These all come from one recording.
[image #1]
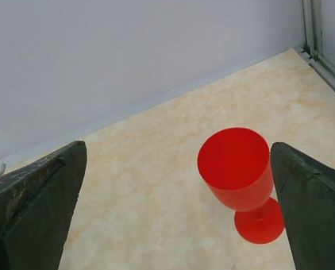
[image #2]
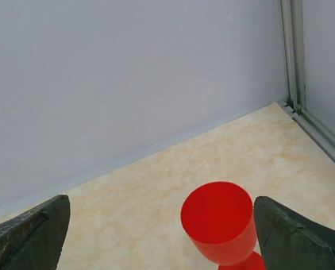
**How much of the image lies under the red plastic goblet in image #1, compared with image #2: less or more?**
more

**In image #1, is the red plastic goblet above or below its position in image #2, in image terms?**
above

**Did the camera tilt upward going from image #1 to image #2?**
yes

